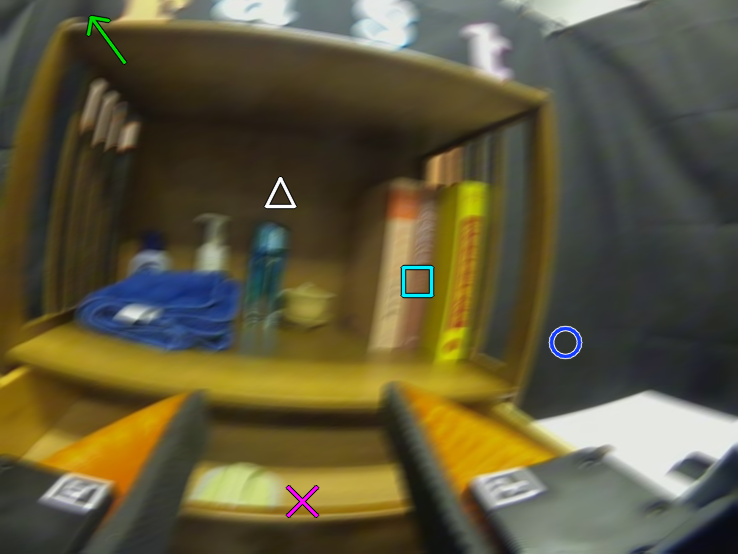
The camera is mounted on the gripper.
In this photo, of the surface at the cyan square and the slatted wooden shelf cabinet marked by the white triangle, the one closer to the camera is the surface at the cyan square.
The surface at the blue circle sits 1.393 metres from the camera.
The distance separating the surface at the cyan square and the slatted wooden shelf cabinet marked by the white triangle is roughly 0.319 metres.
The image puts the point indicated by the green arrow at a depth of 0.697 metres.
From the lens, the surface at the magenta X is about 0.316 metres away.
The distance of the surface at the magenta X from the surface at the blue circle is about 1.377 metres.
